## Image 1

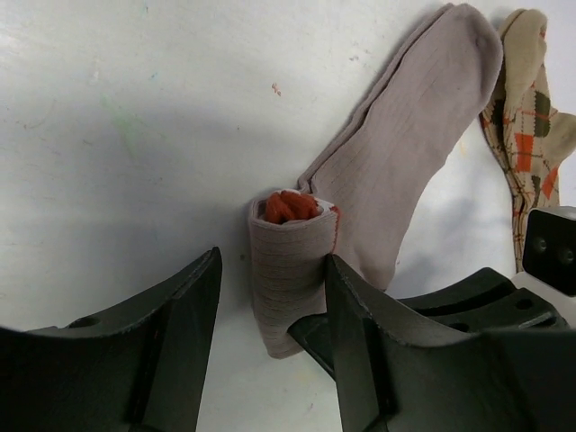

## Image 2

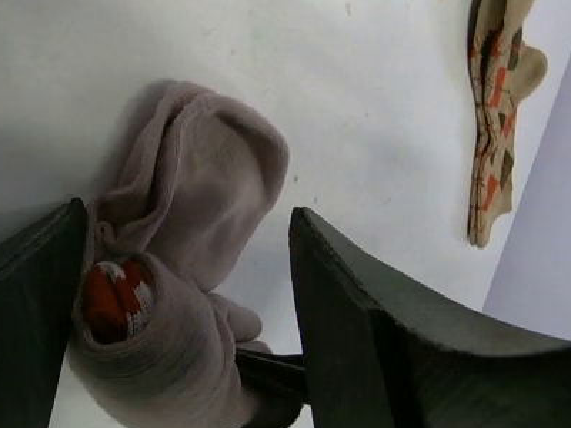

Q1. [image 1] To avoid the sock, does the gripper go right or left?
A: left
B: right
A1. A

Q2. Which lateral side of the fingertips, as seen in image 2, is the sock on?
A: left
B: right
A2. A

